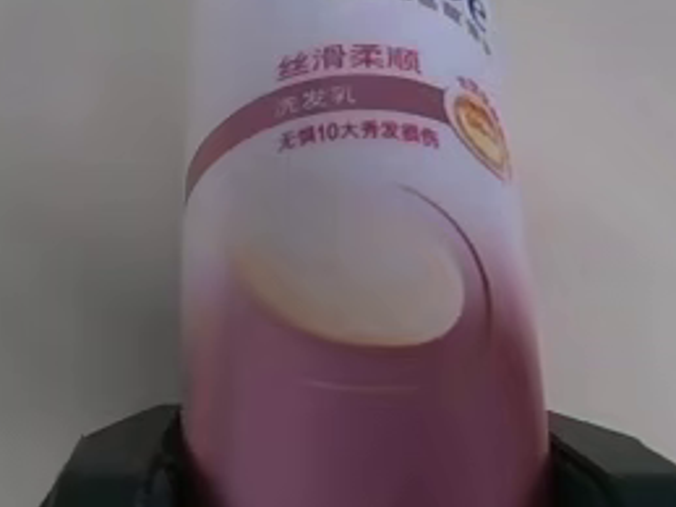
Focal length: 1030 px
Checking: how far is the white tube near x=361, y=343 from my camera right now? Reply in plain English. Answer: I'd estimate 3.2 inches.
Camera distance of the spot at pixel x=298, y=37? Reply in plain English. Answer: The spot at pixel x=298, y=37 sits about 4.2 inches away.
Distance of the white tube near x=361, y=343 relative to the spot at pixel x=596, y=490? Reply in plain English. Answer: Somewhere around 0.8 inches.
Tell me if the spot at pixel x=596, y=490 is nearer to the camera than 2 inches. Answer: No.
